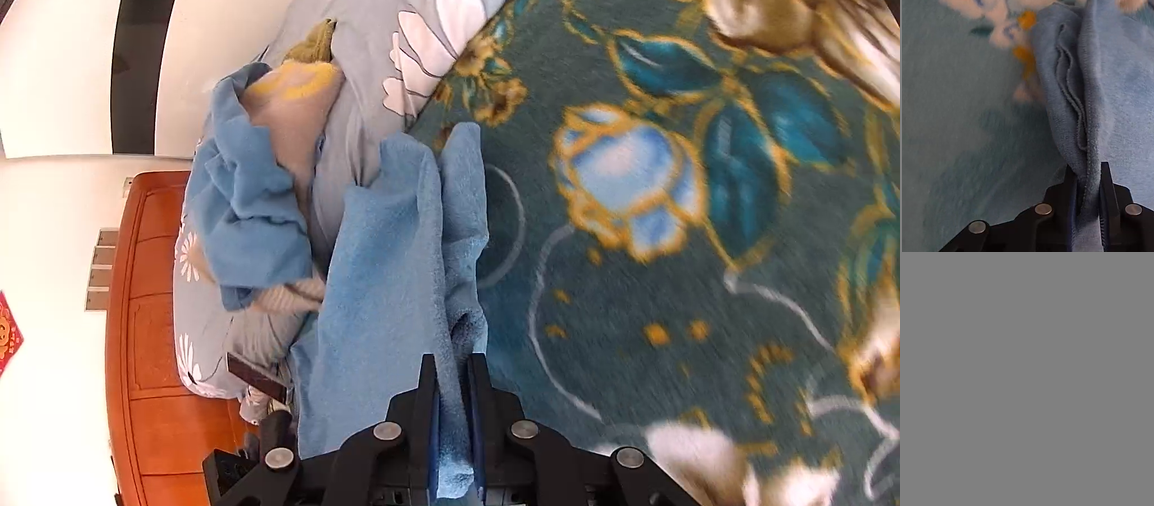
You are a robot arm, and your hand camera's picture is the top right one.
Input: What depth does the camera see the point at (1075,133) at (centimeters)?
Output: Maybe 11.5 centimeters.
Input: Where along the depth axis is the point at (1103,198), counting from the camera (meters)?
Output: Maybe 0.083 meters.
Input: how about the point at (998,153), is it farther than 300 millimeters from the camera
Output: No.
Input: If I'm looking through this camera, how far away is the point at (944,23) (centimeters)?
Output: Around 13.7 centimeters.
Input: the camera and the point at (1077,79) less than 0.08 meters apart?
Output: No.
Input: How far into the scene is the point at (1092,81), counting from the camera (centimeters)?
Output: Estimated at 11.6 centimeters.
